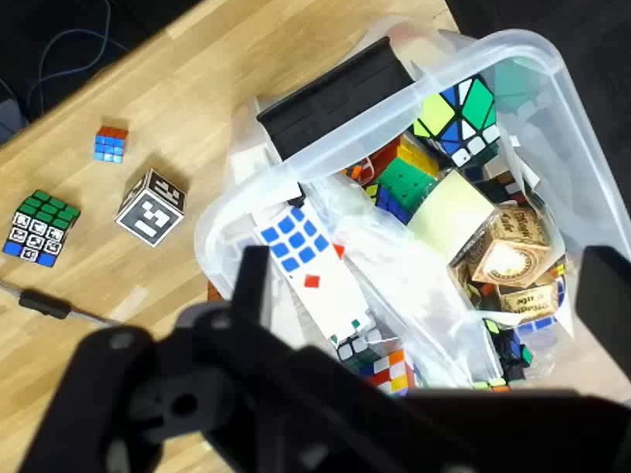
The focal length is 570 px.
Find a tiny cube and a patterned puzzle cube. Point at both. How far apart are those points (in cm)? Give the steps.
Tiny cube: at (110, 138), depth ≈ 61.2 cm
Patterned puzzle cube: at (45, 217), depth ≈ 61.9 cm
Offset across the image ≈ 11.3 cm
Depth offset = 61.9 - 61.2 = 0.7 cm
Total distance = √(offset across the image² + depth offset²) = √(11.3² + 0.7²) = 11.3 cm
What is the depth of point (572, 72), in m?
1.483
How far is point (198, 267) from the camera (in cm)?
73.8
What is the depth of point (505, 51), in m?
0.426
